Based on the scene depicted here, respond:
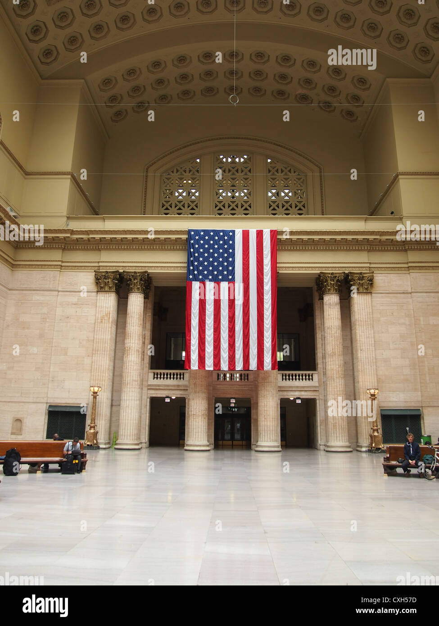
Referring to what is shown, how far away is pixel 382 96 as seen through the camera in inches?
915

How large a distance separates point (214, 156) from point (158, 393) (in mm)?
14303

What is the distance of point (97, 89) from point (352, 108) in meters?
14.1

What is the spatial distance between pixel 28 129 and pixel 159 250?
8.95 metres

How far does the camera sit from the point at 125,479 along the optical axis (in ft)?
34.3

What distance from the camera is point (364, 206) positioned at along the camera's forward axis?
25531 millimetres

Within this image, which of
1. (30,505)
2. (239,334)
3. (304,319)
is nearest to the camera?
(30,505)

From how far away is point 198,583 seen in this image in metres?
3.83

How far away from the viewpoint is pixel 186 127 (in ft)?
86.8

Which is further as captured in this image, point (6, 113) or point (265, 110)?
point (265, 110)

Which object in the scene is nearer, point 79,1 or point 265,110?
point 79,1

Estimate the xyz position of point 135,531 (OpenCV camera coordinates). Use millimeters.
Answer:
(-1065, 2781, 5609)

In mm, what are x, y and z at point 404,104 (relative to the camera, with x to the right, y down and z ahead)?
(9263, -10449, 22125)

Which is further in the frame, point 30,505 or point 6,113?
point 6,113

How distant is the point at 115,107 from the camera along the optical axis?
25.2 m

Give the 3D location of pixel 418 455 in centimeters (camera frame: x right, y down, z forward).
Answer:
(502, 361, 1113)

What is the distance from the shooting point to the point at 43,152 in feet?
72.4

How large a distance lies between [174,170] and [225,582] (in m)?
24.9

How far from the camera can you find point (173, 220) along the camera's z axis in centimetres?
2175

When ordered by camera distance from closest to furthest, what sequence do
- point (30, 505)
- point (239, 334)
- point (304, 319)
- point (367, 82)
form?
point (30, 505) → point (239, 334) → point (367, 82) → point (304, 319)

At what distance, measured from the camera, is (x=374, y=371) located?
19797mm

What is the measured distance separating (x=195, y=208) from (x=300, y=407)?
13.4 m

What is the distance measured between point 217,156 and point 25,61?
35.5 ft
